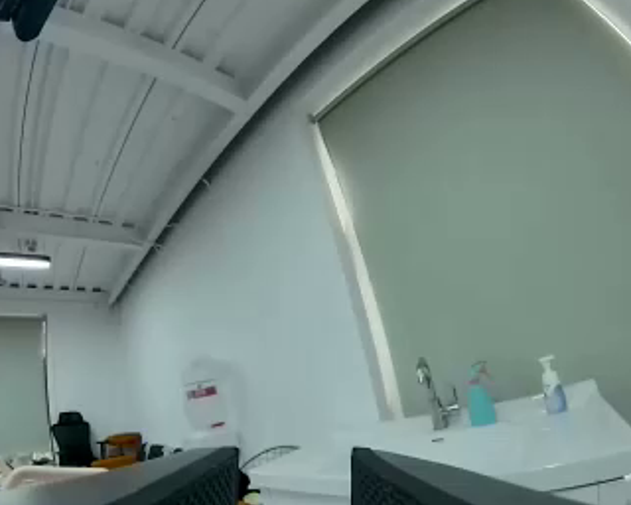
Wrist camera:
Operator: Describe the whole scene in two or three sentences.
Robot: This is a room with white walls and a white ceiling with exposed beams, seen from a tilted, low viewpoint. A white sink with a metal faucet and two bottles stands in front of a large covered window on the right. A black chair and some orange items are in the background on the left.
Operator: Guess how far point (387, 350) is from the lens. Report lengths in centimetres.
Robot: 126 centimetres from the camera.
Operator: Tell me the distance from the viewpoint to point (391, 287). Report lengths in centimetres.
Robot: Roughly 132 centimetres.
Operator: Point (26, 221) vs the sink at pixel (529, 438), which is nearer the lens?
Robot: I'd say the sink at pixel (529, 438).
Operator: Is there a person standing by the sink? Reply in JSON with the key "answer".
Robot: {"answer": "no"}
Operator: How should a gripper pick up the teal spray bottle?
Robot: Grip it gently around the body, keeping clear of the trigger so it doesn't spray.
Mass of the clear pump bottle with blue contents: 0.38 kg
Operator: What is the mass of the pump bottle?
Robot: 0.38 kg
